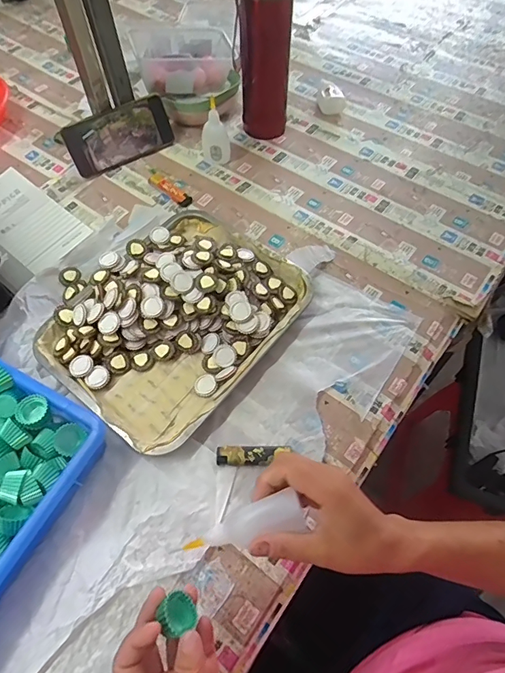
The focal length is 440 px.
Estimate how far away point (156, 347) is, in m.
0.528
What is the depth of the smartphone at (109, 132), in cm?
69.2
